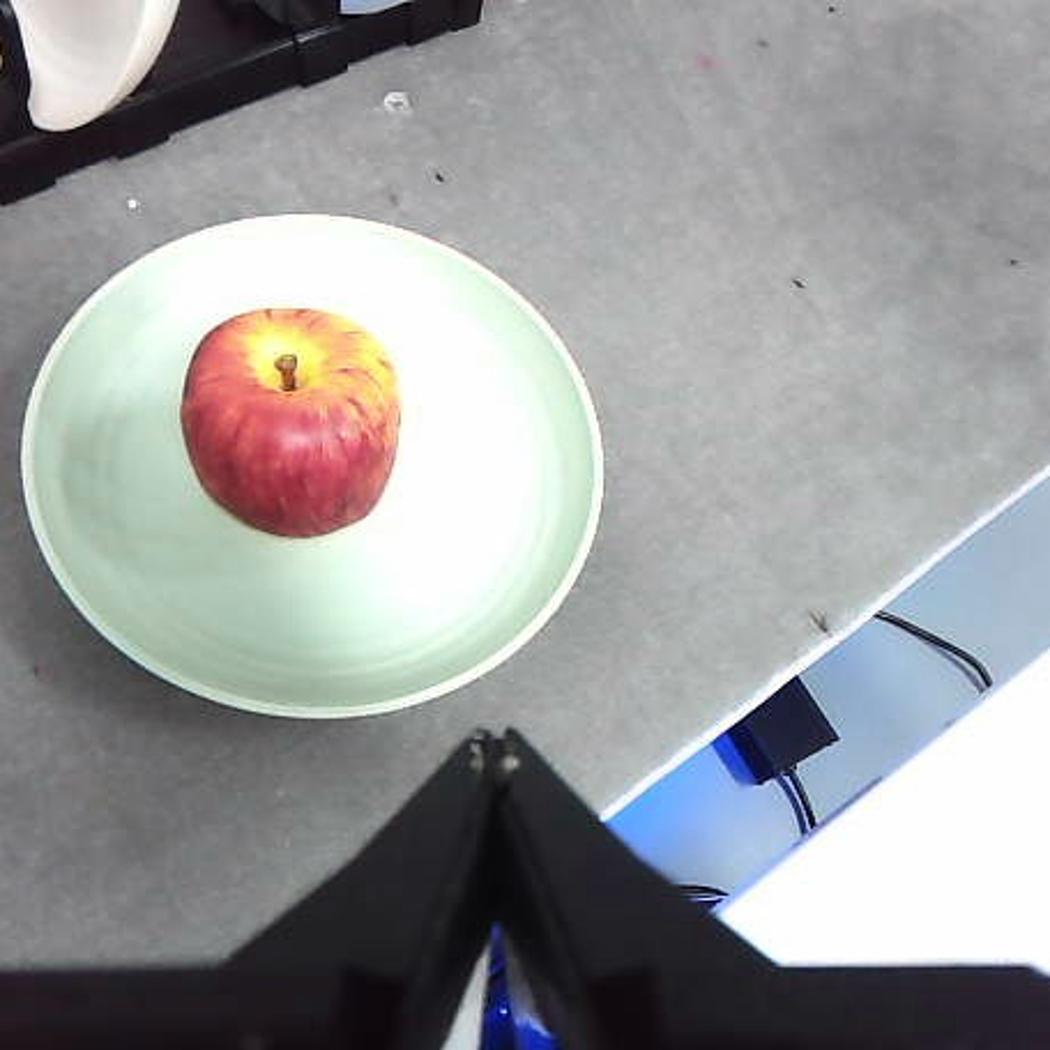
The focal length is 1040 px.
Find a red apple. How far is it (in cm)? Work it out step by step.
Pixel: (288, 408)
Opposite edges: (291, 309), (291, 535)
Size in pixels = 535 - 309 = 226 px
Actual size ≈ 7.3 cm
Depth = focal length × actual size / size in pixels = 1040 × 7.3 / 226 = 33.6 cm
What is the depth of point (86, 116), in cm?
38.8
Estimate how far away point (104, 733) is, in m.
0.34
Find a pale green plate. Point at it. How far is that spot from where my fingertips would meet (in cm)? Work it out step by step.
Where the fingertips would meet: at (493, 765), depth ≈ 13.3 cm
Pale green plate: at (376, 615), depth ≈ 36.3 cm
Ahead = object depth - fingertip depth = 36.3 - 13.3 = 23.0 cm
Right of the fingertips ≈ -4.1 cm
Down from the fingertips ≈ -0.5 cm
Total distance = √(ahead² + right² + down²) = √(23.0² + (-4.1)² + (-0.5)²) = 23.4 cm
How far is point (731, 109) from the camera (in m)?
0.51
